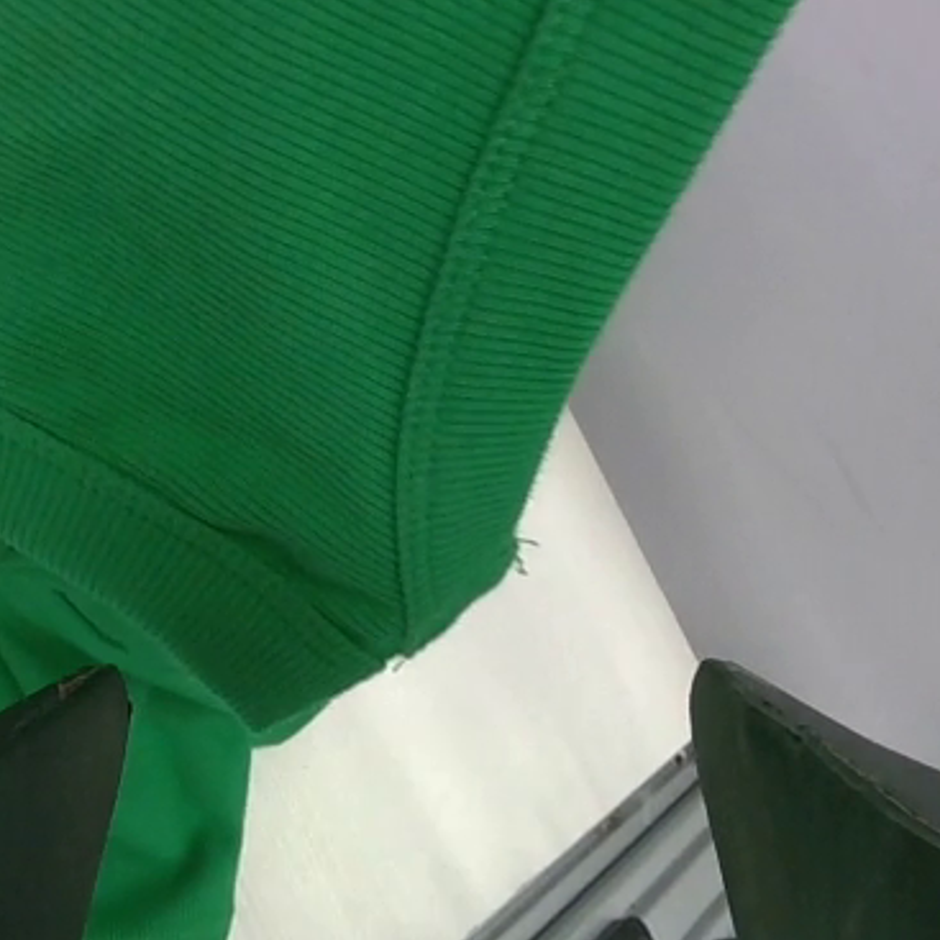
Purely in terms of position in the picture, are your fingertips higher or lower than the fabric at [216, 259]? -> lower
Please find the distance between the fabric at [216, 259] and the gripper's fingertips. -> 68 millimetres
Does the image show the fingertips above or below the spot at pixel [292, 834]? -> above
